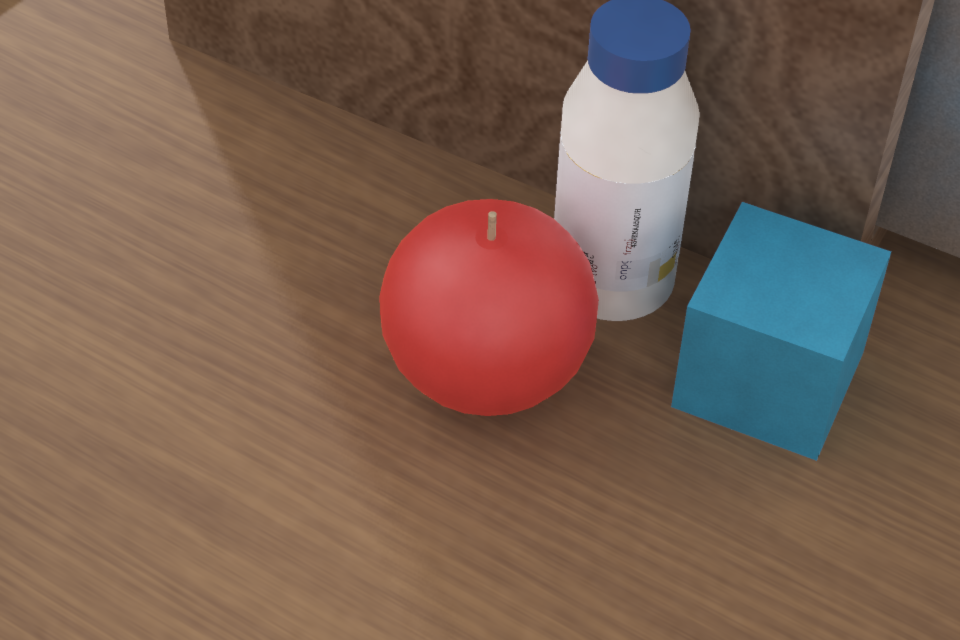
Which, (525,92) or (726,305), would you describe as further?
(525,92)

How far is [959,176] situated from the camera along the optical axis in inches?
23.60

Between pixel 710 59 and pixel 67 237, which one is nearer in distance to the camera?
pixel 710 59

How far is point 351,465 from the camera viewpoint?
1.910 ft

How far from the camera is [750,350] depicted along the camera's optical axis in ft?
1.851

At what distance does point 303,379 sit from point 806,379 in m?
0.162

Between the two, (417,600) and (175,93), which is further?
(175,93)

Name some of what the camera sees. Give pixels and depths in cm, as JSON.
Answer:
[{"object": "bottle", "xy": [629, 154], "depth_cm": 56.6}]

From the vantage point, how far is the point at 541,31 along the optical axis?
24.02 inches

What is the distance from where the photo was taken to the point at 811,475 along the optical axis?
58.3 cm

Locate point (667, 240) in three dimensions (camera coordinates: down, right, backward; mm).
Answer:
(-26, 61, -602)

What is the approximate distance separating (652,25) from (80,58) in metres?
0.253

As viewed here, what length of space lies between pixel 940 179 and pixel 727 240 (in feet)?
0.259

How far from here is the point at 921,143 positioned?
1.962ft

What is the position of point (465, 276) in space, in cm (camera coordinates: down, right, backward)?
(-1.3, -0.4, -55.3)

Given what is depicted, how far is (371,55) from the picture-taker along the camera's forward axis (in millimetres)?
661

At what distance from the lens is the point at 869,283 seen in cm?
57.0

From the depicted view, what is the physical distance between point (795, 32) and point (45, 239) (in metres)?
0.267
